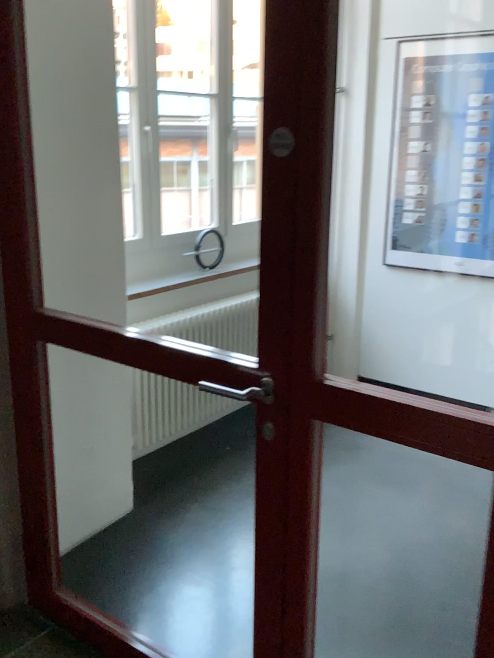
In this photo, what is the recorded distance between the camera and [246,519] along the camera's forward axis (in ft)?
9.93

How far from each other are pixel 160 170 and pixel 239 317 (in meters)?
0.88

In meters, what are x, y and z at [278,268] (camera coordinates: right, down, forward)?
(0.07, -0.13, 1.48)

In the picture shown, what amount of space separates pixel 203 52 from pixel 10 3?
205 cm

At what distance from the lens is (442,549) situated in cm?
283

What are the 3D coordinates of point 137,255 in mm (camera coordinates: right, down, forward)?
(-553, -375, 3531)

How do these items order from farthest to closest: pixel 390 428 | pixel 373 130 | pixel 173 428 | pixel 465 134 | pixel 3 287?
pixel 373 130 > pixel 465 134 > pixel 173 428 > pixel 3 287 > pixel 390 428

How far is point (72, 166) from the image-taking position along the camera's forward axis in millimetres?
2507

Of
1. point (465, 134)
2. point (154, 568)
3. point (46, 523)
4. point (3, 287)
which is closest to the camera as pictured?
point (3, 287)

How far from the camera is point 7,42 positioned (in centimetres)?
194

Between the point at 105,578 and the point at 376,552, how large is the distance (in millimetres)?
1065

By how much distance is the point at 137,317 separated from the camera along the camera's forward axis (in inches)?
131

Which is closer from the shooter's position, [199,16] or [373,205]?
[199,16]

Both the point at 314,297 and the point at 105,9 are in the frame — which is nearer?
the point at 314,297

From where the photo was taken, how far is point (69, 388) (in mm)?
2671

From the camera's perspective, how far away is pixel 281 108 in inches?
56.9

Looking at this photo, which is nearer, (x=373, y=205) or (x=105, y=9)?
(x=105, y=9)

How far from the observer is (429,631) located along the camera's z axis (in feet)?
7.77

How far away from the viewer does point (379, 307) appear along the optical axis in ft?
14.5

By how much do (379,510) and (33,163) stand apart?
2.04m

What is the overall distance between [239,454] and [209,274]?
103cm

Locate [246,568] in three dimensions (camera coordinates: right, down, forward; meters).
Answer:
(0.00, 0.92, 2.69)

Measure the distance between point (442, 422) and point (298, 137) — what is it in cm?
65
